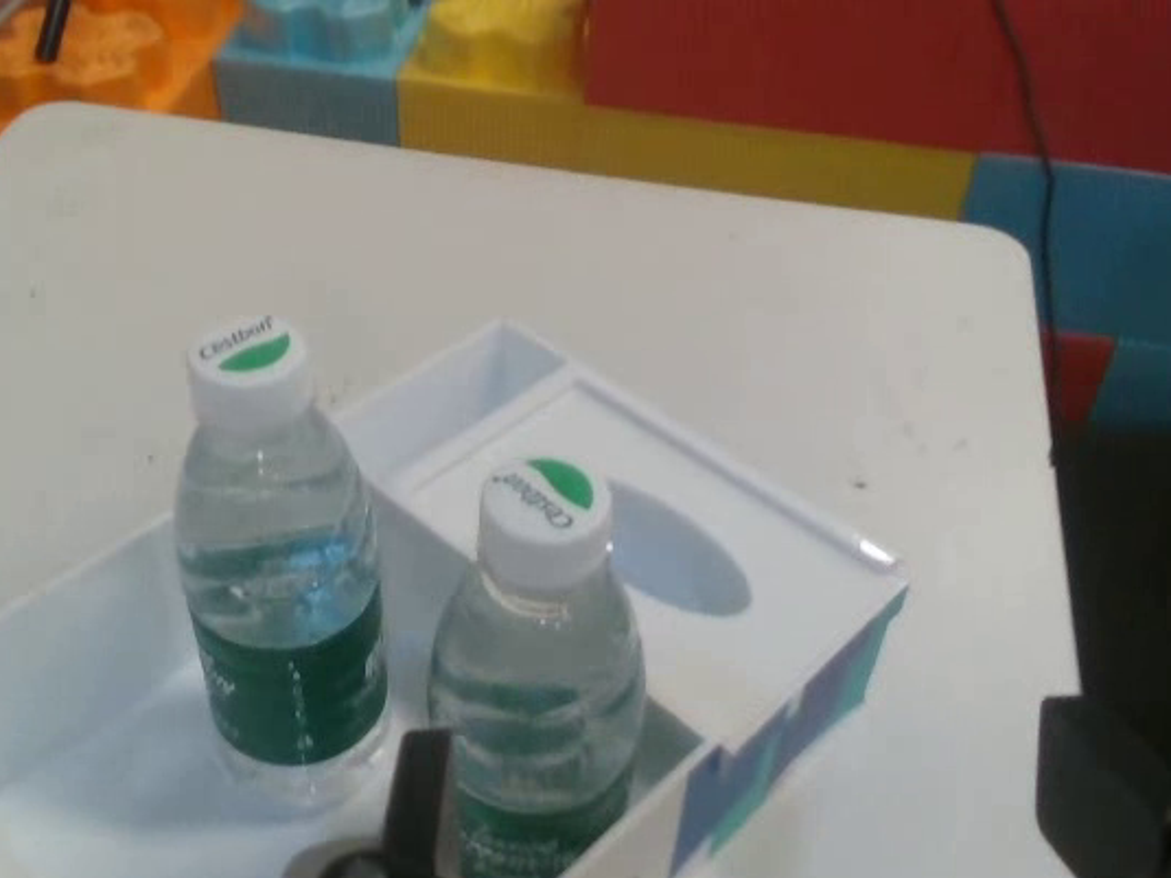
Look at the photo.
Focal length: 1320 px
Let's figure out how wide the bottle near (x=537, y=684) is. Report lengths in cm. Number only.
5.8

Find the distance between the bottle near (x=537, y=684) and the camera. Report lengths in cm. Number only.
33.6

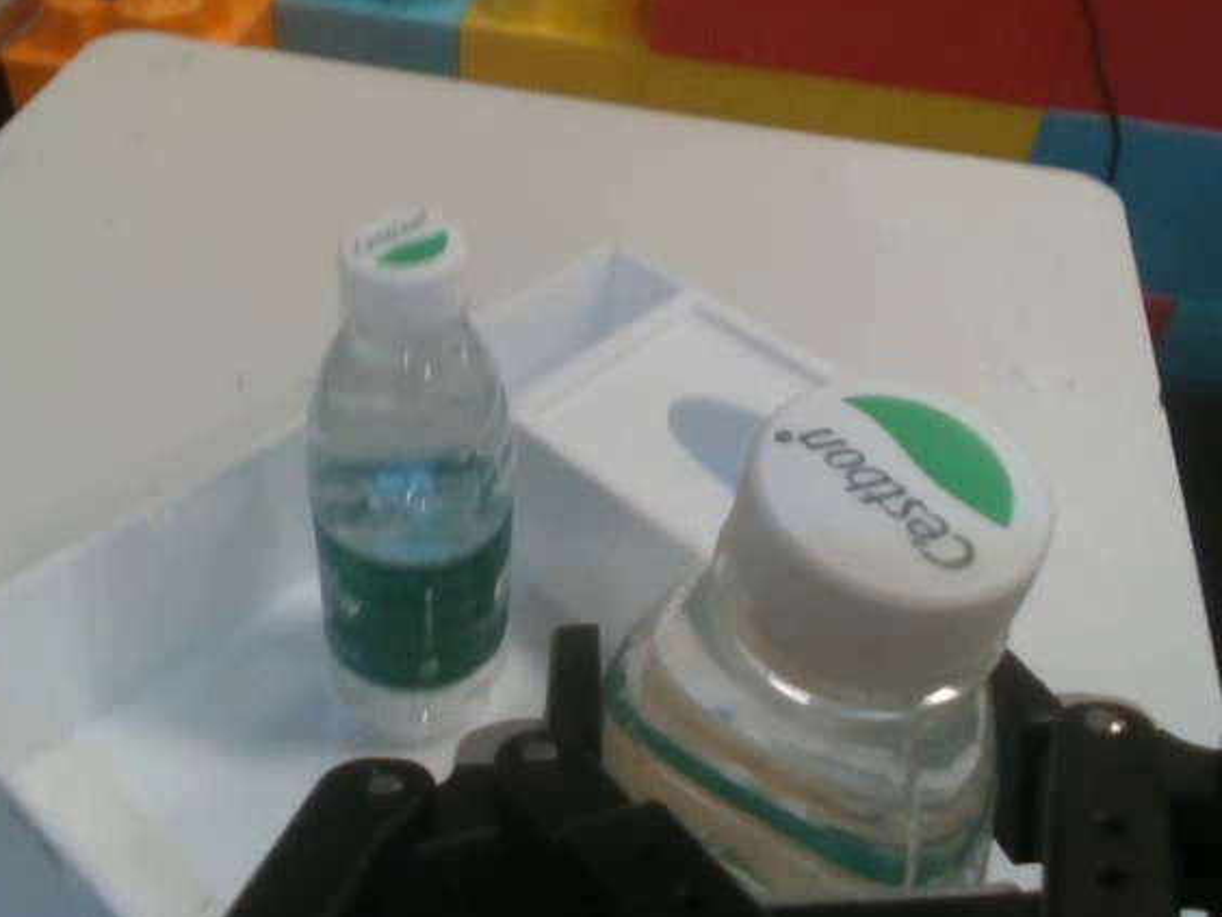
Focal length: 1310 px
Find the distance between the bottle near (x=410, y=445) and the camera. Report lengths in cm. Number only.
34.7

